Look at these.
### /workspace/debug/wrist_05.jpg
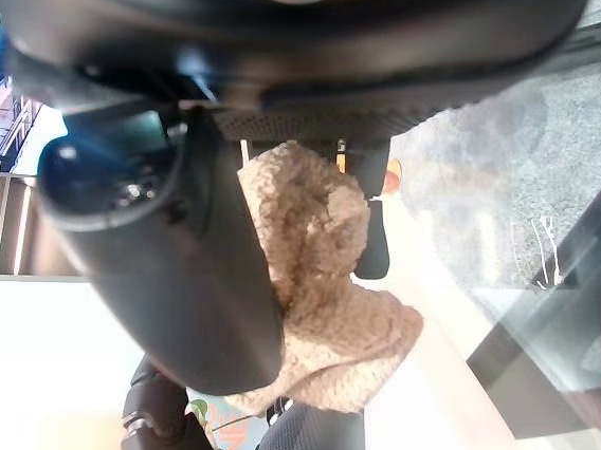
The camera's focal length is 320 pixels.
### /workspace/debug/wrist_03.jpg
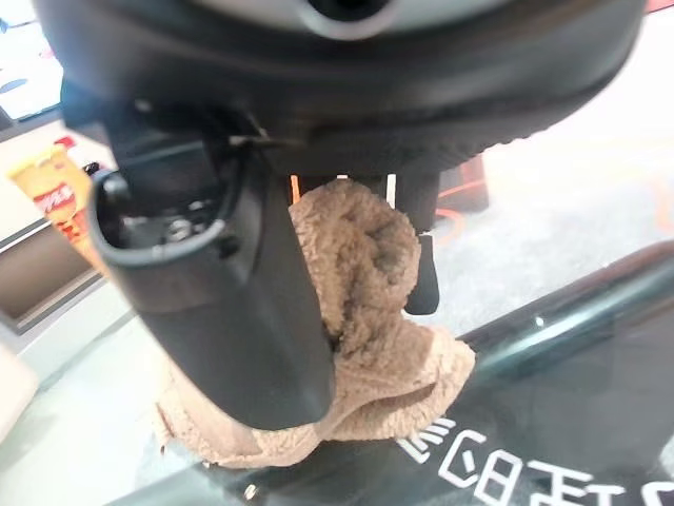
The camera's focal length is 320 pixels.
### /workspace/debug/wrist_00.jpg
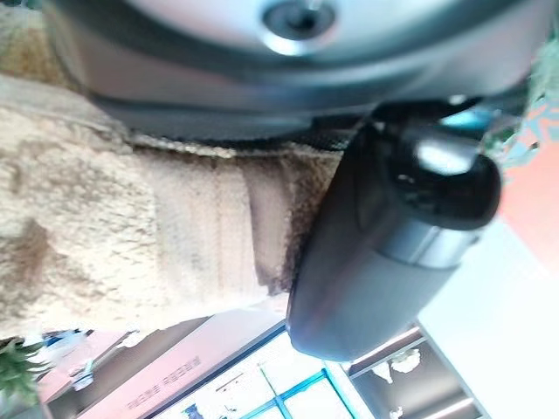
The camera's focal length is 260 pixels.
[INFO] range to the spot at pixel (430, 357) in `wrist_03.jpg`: 100 mm.
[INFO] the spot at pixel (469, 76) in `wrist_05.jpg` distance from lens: 53 mm.
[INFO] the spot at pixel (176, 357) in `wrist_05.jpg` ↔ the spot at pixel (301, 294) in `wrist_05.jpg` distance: 39 mm.
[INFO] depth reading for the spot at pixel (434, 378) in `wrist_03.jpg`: 100 mm.
